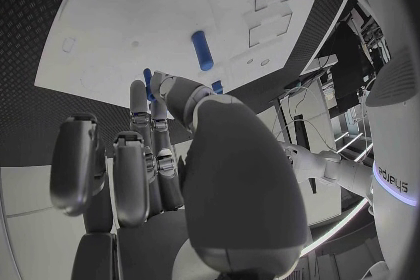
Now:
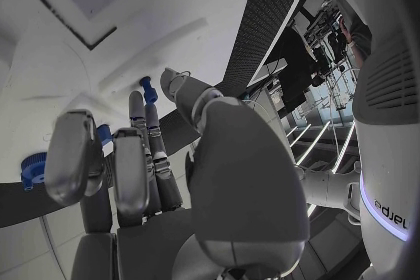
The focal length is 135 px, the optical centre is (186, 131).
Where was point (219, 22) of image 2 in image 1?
[287, 36]
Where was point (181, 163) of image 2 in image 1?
hidden
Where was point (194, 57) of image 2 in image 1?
[273, 51]
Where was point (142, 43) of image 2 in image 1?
[256, 43]
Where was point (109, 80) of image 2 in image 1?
[236, 55]
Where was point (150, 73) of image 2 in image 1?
[253, 56]
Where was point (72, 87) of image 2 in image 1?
[221, 54]
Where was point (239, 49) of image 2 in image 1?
[296, 48]
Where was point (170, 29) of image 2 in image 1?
[268, 39]
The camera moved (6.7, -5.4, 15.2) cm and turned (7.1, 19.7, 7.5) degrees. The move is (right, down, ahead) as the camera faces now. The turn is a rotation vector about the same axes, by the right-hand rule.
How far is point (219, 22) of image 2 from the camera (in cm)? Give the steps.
In image 1: (287, 36)
Lens distortion: too large to triangulate
Depth ~ 11.8 cm
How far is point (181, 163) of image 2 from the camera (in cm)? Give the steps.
In image 1: hidden, so can't triangulate
Depth ~ 141.6 cm
